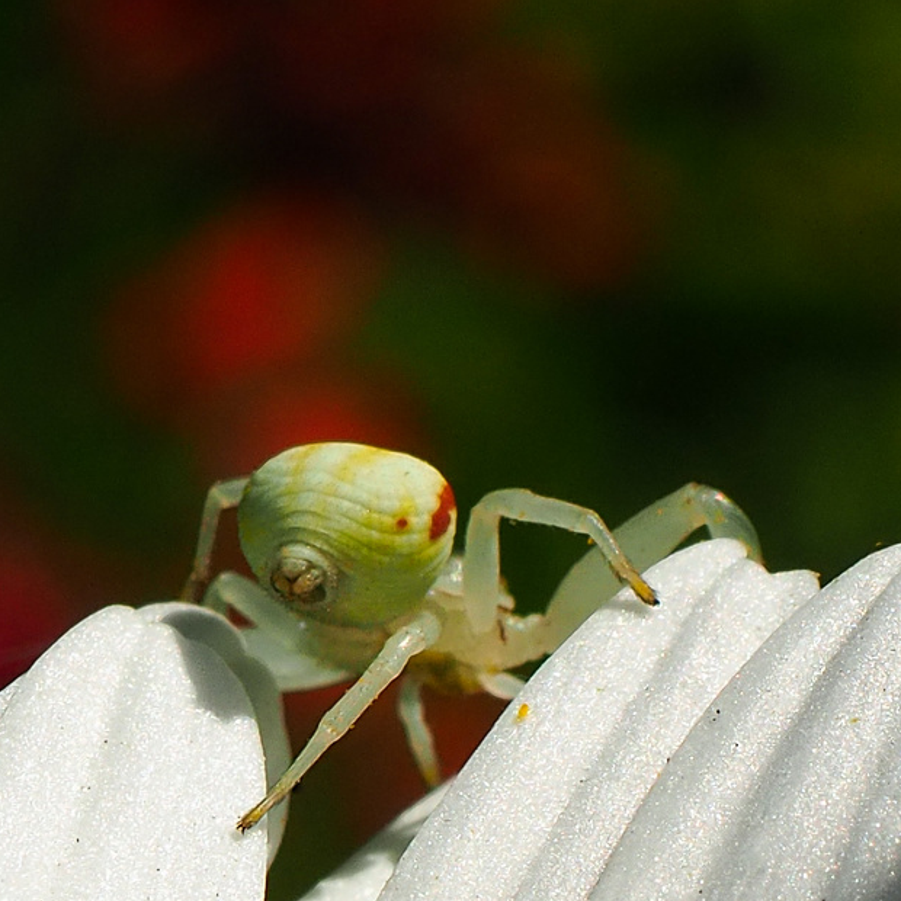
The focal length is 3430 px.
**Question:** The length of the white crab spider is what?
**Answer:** About 1.3 cm.

